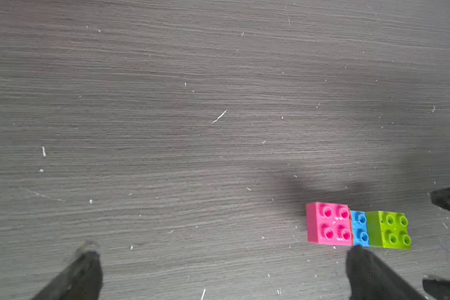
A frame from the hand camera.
Does a rightward nudge carry the lime-green brick at pixel (387, 225) toward the centre or away from the centre of the image? Answer: Away from the centre
In a vertically flipped version of this photo, is the lime-green brick at pixel (387, 225) on the right or left? Answer: Right
